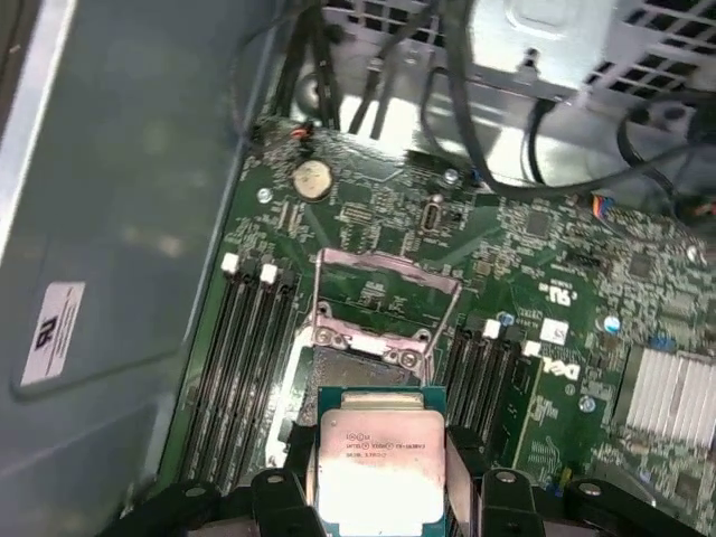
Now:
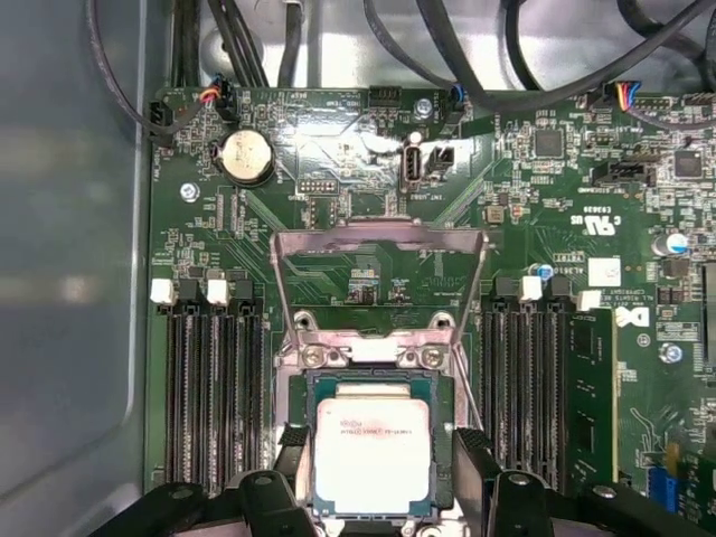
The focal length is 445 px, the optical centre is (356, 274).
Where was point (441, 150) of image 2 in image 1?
[453, 212]
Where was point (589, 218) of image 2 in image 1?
[553, 288]
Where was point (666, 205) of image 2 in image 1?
[614, 293]
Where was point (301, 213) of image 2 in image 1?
[341, 230]
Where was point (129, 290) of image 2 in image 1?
[205, 255]
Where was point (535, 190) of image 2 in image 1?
[518, 257]
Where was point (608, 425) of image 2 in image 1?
[516, 439]
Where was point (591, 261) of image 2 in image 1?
[546, 320]
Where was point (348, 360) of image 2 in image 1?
[347, 346]
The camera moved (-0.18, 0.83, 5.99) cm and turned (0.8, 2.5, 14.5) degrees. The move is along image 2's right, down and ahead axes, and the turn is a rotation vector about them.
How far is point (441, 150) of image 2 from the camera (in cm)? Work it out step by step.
Match in image 1: (453, 212)
Lens distortion: small
Without the rotation = (453, 212) rotated by (-0.8, -2.5, -14.5) degrees = (415, 199)
Parallax in y = 199 − 150 = 49 px
Pixels from centre = 199 − 274 = -75 px
Depth = (focal length × move down − pixels from centre × move ahead) ÷ parallax = (445 × 0.83 − (-75) × 5.99) ÷ 49 = (369.35 − (-449.25)) ÷ 49 = 818.6 ÷ 49 = 16.7 cm
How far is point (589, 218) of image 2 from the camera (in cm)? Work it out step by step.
Match in image 1: (553, 288)
Lens distortion: small
Without the rotation = (553, 288) rotated by (-0.8, -2.5, -14.5) degrees = (528, 247)
Parallax in x = 528 − 589 = -61 px
Pixels from centre = 528 − 356 = 172 px
Depth = (focal length × move right − pixels from centre × move ahead) ÷ parallax = (445 × (-0.18) − 172 × 5.99) ÷ (-61) = (-80.1 − 1030.28) ÷ (-61) = -1110.38 ÷ (-61) = 18.2 cm
